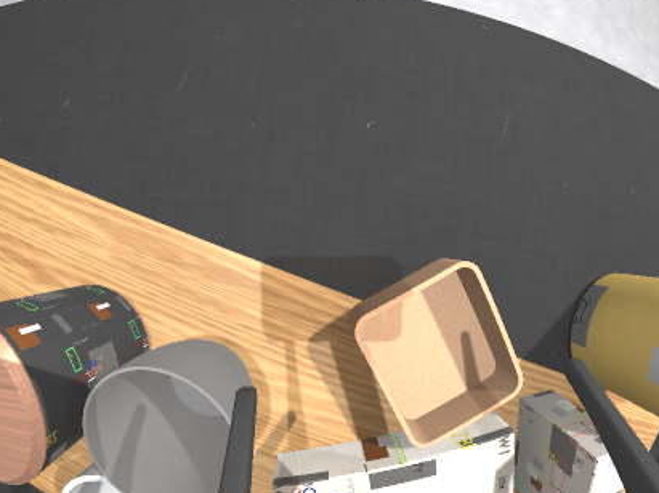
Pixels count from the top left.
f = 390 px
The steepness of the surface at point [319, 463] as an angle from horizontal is 90°.
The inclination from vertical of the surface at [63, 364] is 0°.
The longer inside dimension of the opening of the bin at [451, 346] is 7 cm.
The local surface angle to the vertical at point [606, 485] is 90°.
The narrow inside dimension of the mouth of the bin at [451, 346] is 6 cm.
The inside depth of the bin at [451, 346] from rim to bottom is 3 cm.
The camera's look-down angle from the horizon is 88°.
